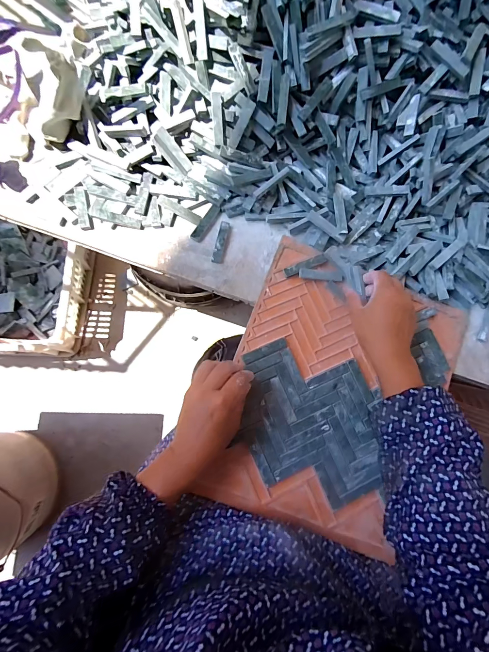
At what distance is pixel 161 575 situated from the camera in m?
0.341

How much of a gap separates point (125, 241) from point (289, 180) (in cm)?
24.8

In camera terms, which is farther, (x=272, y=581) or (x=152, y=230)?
(x=152, y=230)

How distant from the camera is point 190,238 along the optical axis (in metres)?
0.447

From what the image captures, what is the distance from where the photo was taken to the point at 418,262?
429 mm

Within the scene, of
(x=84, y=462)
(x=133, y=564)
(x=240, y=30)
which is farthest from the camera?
(x=84, y=462)

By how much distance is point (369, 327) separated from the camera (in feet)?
1.172

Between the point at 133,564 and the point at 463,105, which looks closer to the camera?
the point at 133,564

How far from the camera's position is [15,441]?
66.3 cm

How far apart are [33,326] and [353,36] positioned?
0.840 metres

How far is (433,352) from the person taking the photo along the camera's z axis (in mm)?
427

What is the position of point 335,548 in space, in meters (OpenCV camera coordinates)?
(0.110, 0.267, 0.365)

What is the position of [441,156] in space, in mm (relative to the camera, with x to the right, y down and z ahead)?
(294, -252, 451)

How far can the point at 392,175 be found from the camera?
45.3cm

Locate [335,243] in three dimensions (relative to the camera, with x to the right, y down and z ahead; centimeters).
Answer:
(13.6, -12.2, 45.5)

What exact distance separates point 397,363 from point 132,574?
0.341 m

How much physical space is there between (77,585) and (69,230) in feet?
1.276

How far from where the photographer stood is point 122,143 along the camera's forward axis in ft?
1.432

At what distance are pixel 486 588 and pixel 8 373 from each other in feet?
3.043

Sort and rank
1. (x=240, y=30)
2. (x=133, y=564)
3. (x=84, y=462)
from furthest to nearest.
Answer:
1. (x=84, y=462)
2. (x=240, y=30)
3. (x=133, y=564)

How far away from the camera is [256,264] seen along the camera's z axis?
0.450 metres

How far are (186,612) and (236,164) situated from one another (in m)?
0.505

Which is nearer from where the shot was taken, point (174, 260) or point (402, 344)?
point (402, 344)
